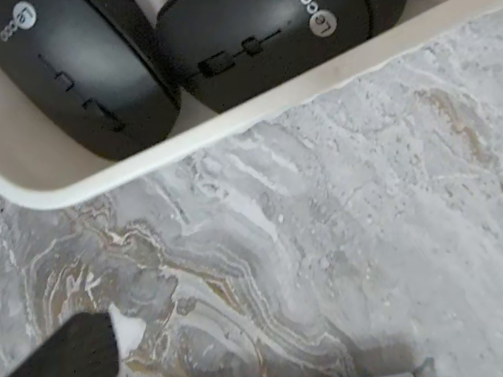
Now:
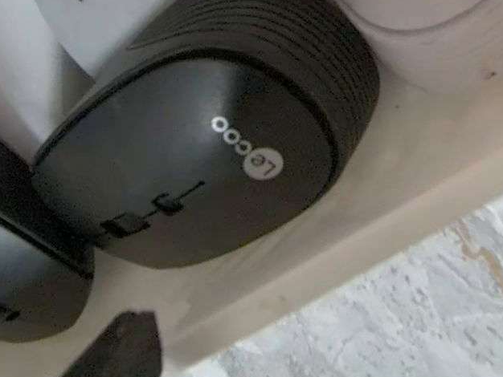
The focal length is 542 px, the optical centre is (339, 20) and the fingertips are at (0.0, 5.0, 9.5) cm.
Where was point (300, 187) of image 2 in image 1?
[344, 45]
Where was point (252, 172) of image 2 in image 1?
[314, 28]
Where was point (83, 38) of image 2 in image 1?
out of view
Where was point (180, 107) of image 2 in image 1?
out of view
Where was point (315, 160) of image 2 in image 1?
[357, 25]
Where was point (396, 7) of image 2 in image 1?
out of view
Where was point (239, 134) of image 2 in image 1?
out of view
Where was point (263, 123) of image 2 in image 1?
out of view
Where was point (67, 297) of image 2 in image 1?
[159, 122]
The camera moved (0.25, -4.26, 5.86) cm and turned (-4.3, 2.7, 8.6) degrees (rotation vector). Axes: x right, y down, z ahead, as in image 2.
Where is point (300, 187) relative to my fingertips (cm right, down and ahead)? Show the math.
In image 1: (344, 45)
Lens distortion: small
Without the rotation = (344, 45) rotated by (4.3, -2.7, -8.6) degrees = (319, 5)
Disparity in y = 5 - 187 = -182 px
Pixels from centre = 5 - 20 = -15 px
Depth = (focal length * move down - pixels from centre * move ahead) / disparity = (542 * (-4.26) - (-15) * 5.86) / (-182) = (-2308.92 - (-87.9)) / (-182) = -2221.02 / (-182) = 12.2 cm
Right of the camera ~ -0.9 cm
Down from the camera ~ 3.5 cm
From the fingertips = (right, down, depth) - fingertips = (-0.9, 3.5, 12.2) - (0.0, 5.0, 9.5) = (-0.9, -1.5, 2.7) cm
Between the fingers? no
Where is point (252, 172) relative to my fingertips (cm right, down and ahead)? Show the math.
In image 1: (314, 28)
Lens distortion: small
Without the rotation = (314, 28) rotated by (4.3, -2.7, -8.6) degrees = (287, -7)
Disparity in y = -7 - 172 = -179 px
Pixels from centre = -7 - 20 = -27 px
Depth = (focal length * move down - pixels from centre * move ahead) / disparity = (542 * (-4.26) - (-27) * 5.86) / (-179) = (-2308.92 - (-158.22)) / (-179) = -2150.7 / (-179) = 12.0 cm
Right of the camera ~ -1.9 cm
Down from the camera ~ 3.1 cm
From the fingertips = (right, down, depth) - fingertips = (-1.9, 3.1, 12.0) - (0.0, 5.0, 9.5) = (-1.9, -1.9, 2.5) cm
Between the fingers? no
